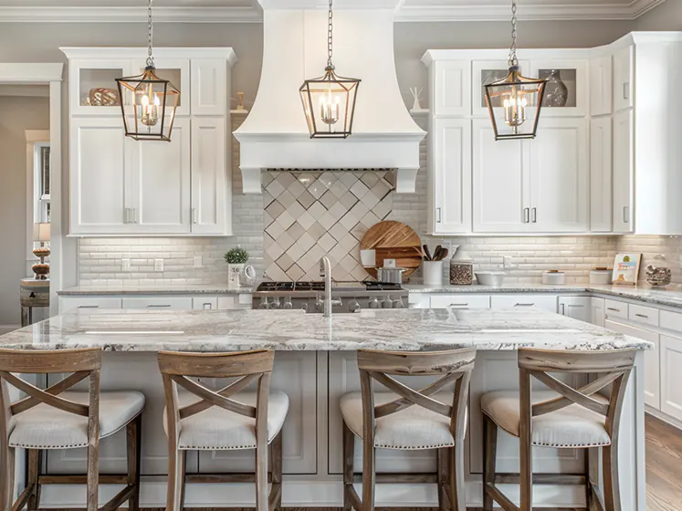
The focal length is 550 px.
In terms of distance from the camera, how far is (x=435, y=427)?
2.09m

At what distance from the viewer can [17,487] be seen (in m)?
2.40

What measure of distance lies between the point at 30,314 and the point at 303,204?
3364 millimetres

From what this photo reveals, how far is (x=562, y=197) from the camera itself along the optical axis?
486 centimetres

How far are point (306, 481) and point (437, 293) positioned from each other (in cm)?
236

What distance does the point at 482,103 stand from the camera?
4.84 m

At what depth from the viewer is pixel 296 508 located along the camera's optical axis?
2.56 m

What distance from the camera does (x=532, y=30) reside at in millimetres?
5207

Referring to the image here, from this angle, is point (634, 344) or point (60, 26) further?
point (60, 26)

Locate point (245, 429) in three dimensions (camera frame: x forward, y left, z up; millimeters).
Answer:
(2045, 359, -651)

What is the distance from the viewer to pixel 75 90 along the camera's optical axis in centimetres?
463

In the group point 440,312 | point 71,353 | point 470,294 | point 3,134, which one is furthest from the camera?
point 3,134

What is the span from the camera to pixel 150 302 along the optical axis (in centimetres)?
443

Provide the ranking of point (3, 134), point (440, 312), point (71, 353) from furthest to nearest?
point (3, 134)
point (440, 312)
point (71, 353)

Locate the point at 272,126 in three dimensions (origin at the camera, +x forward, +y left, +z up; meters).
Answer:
(4.36, 0.55, 1.03)

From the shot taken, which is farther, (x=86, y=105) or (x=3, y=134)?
(x=3, y=134)

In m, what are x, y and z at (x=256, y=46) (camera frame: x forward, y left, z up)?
(5.10, 0.79, 1.96)

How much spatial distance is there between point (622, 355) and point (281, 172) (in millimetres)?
3648

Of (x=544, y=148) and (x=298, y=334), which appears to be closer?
(x=298, y=334)

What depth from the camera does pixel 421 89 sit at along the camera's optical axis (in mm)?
5134

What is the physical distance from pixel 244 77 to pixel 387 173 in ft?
5.30

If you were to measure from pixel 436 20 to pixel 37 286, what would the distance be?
15.8 feet

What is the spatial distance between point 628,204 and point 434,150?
164 cm
